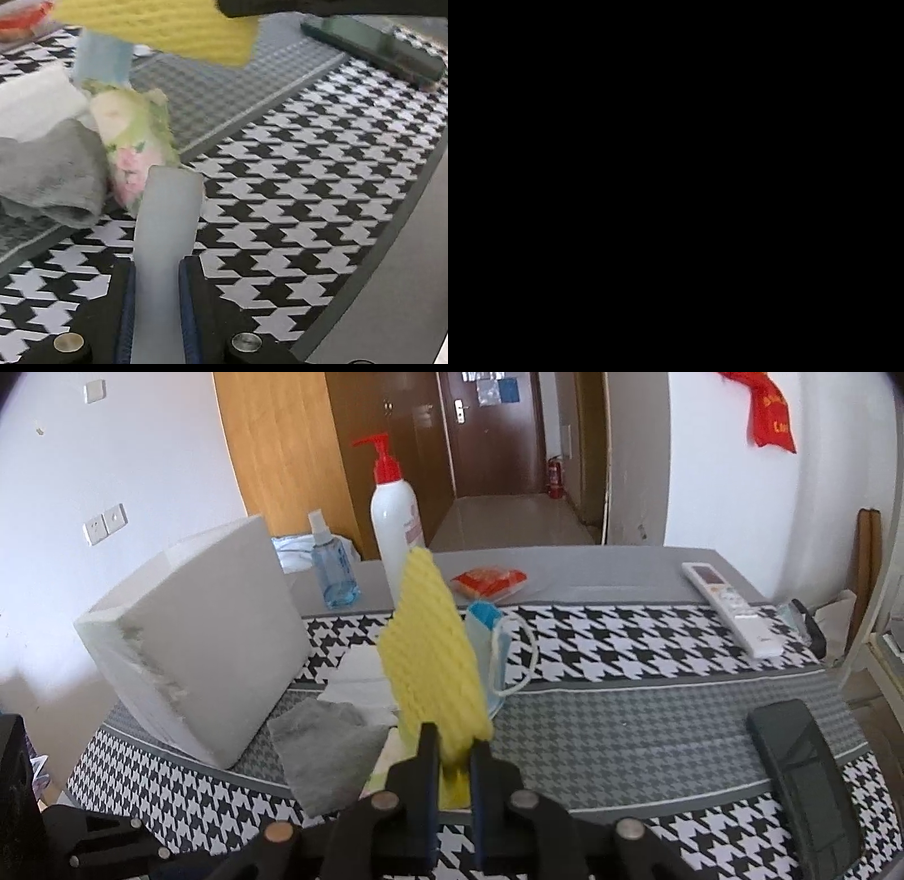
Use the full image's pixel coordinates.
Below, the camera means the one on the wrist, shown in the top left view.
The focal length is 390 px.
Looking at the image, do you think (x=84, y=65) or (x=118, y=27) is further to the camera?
(x=84, y=65)

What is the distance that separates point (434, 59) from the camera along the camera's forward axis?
0.36 meters

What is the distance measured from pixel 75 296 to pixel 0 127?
0.14m

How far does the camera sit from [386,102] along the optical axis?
1.031 feet

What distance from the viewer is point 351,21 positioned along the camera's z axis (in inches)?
16.12

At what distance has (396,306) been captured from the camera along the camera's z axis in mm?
178

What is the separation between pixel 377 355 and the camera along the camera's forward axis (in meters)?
0.16

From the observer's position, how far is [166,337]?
0.11 m

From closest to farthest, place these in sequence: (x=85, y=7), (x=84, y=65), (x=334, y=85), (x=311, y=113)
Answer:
(x=85, y=7), (x=84, y=65), (x=311, y=113), (x=334, y=85)

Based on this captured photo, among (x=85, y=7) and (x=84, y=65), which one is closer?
(x=85, y=7)

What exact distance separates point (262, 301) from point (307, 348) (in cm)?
3.2

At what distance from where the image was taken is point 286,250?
0.20m

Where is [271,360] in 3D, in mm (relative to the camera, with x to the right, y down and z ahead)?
(11, 36, 73)

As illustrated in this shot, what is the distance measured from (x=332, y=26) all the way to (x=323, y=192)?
242mm

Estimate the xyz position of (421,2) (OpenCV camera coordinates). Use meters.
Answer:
(0.053, -0.044, 0.082)

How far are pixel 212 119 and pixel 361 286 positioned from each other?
0.494 feet

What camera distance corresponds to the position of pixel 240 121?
0.27 m
